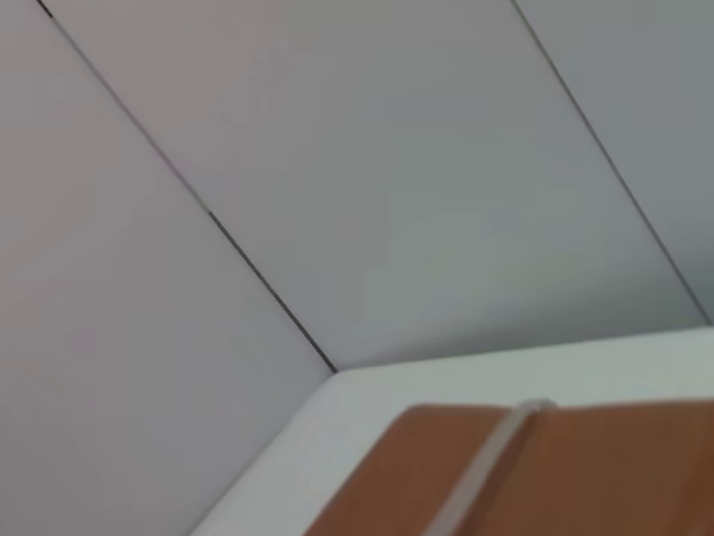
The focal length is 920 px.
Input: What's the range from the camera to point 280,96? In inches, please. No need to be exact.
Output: approx. 32 in
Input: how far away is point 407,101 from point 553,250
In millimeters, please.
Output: approx. 174 mm
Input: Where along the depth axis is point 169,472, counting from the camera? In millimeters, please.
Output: approx. 923 mm
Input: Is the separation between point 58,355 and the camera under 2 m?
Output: yes
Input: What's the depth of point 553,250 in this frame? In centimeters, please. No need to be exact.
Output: approx. 77 cm
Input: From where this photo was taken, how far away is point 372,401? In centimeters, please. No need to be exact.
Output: approx. 90 cm
